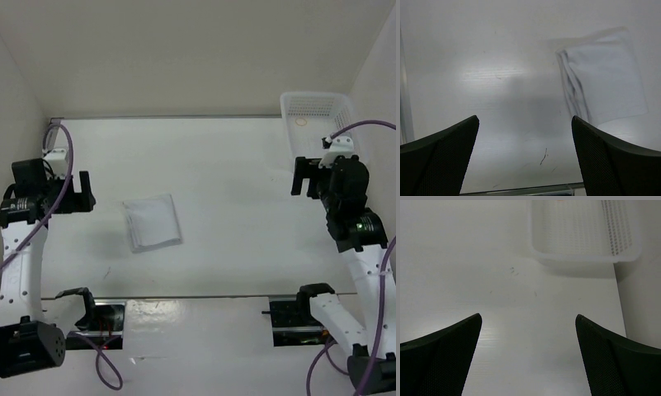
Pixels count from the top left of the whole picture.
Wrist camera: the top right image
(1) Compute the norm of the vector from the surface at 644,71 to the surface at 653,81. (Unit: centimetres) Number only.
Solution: 3.2
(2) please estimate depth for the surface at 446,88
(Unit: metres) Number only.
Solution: 0.315
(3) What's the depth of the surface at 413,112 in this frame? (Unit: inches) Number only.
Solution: 12.3
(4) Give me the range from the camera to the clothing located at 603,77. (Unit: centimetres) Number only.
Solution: 34.4
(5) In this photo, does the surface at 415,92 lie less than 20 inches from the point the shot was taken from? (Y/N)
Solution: Y.
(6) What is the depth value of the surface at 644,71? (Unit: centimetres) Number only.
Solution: 35.1
